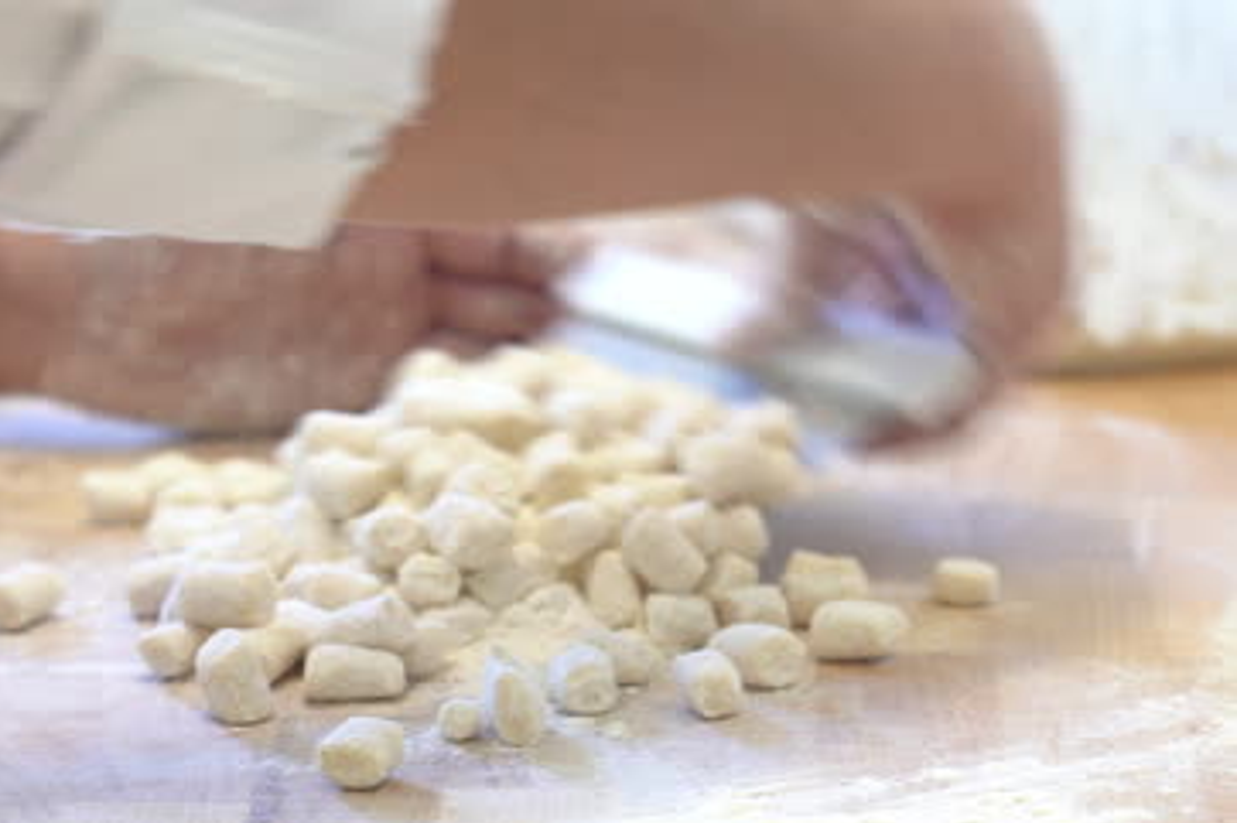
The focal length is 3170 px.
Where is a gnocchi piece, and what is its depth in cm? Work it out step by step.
Location: (370, 626)
Opposite edges: (322, 626), (411, 623)
Apparent span = √((411 - 322)² + (626 - 623)²) = 89 px
Real span ≈ 2.4 cm
Distance from the camera = focal length × real span / apparent span = 3170 × 2.4 / 89 = 85.5 cm
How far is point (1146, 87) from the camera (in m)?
1.22
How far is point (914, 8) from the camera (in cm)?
84.0
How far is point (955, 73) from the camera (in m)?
0.86
